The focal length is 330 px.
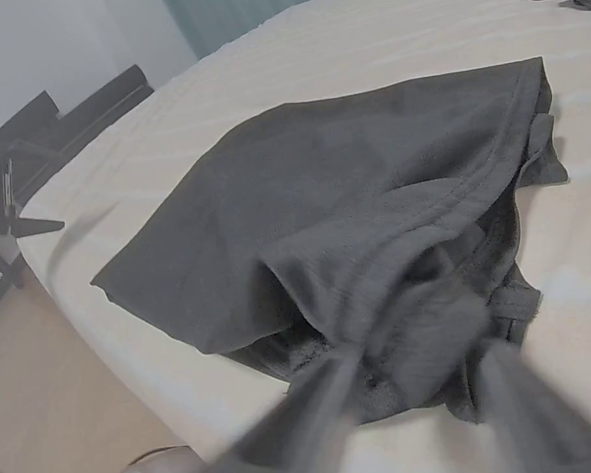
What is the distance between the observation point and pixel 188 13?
2208 millimetres

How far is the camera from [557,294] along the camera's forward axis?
105mm

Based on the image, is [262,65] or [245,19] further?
[245,19]

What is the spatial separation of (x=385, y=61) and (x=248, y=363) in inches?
13.58

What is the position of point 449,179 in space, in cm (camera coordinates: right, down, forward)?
(8.8, -3.2, 17.7)

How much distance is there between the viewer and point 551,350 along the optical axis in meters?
0.095

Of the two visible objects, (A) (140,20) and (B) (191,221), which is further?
(A) (140,20)

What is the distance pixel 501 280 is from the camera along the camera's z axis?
0.147m

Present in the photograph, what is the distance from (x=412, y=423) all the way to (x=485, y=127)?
0.179 meters

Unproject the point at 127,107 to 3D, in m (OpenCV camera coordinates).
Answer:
(-1.231, -0.840, 2.279)

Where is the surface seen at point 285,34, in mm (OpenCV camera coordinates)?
(-53, -526, 815)

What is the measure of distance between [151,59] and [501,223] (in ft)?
9.176

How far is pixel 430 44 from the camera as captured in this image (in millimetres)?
335

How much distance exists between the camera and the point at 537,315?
0.109m

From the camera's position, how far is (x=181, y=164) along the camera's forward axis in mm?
430

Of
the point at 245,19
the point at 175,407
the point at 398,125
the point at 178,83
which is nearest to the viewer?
the point at 175,407

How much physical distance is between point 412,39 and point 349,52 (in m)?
0.102

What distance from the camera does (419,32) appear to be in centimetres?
37.9

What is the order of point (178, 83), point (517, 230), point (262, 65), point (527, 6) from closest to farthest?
1. point (517, 230)
2. point (527, 6)
3. point (262, 65)
4. point (178, 83)

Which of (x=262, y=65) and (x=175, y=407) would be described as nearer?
(x=175, y=407)

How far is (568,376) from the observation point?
8.7 centimetres

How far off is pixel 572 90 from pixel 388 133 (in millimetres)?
145

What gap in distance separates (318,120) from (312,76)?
0.555 ft
